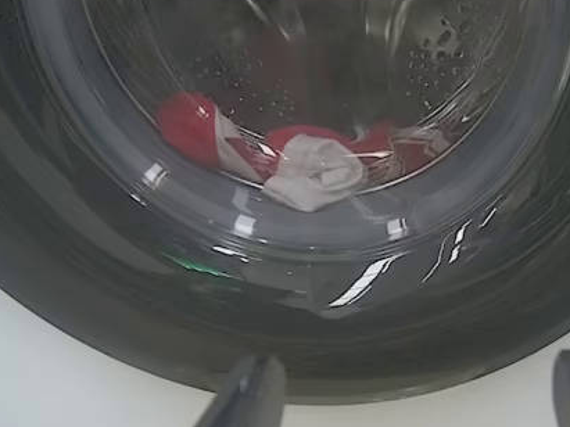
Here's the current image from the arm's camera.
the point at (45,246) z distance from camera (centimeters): 41.9
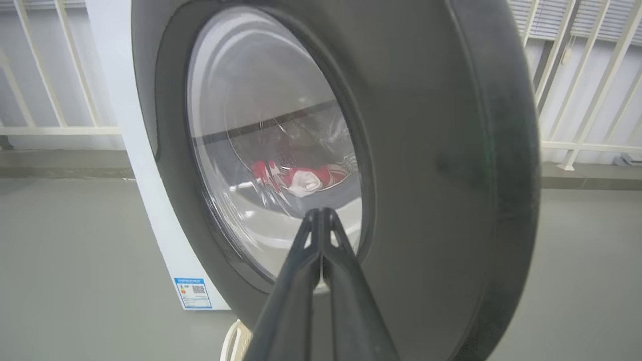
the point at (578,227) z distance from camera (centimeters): 94.5
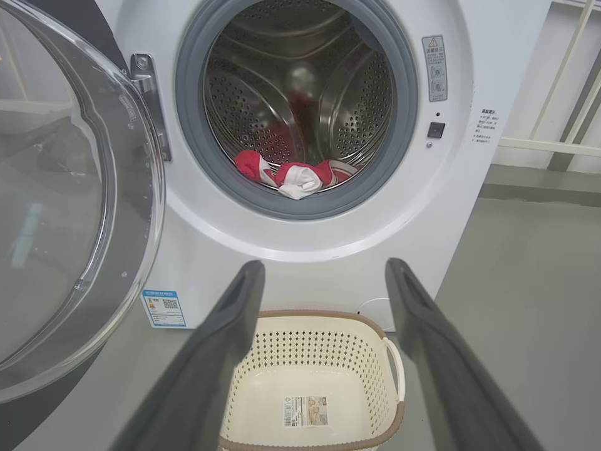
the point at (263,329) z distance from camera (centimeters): 55.5
